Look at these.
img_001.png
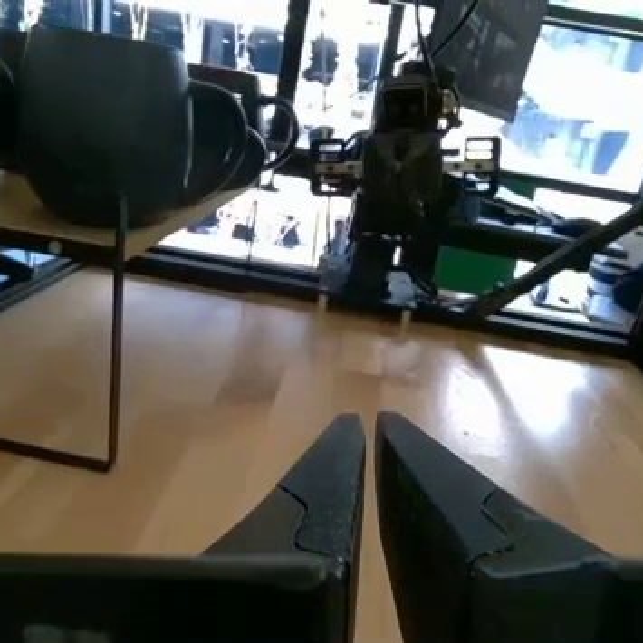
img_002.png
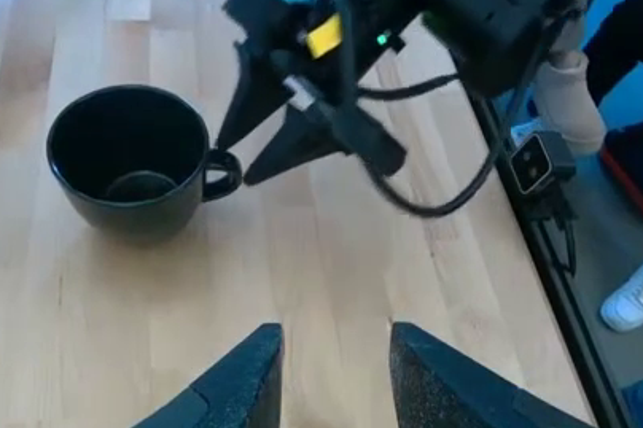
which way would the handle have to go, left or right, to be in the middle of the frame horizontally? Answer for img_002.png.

right

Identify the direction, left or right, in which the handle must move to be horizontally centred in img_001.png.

right

